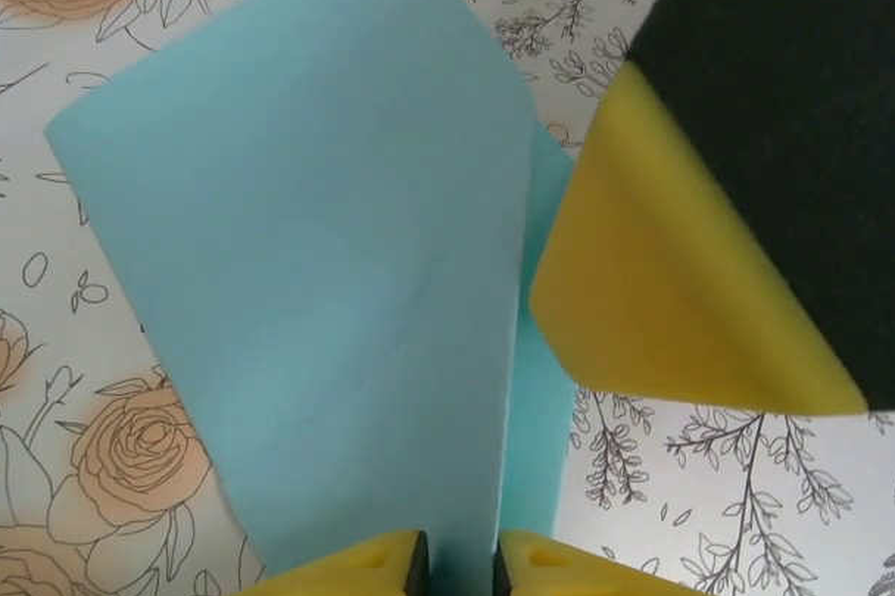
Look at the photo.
To grasp the sheet at pixel (41, 271), the jaws have to slide left.
The side-to-side move that centers the gripper on the teal paper at pixel (301, 183) is 0.039 m left.
To bring the jaws onto the teal paper at pixel (301, 183) vertically in the wrist view, the gripper should travel 0.046 m up.
